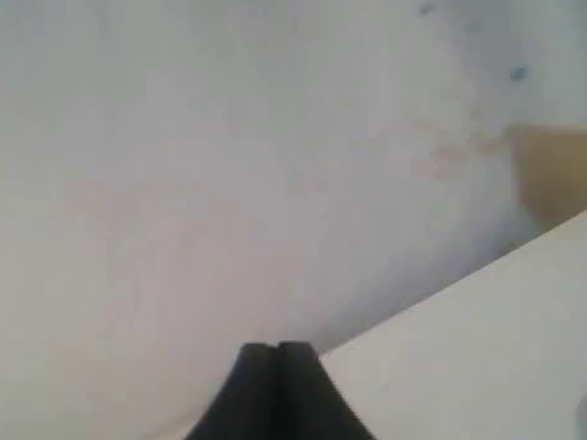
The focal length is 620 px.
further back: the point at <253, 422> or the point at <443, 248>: The point at <443, 248>.
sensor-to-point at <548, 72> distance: 543 mm.
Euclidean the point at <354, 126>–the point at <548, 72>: 172 mm.
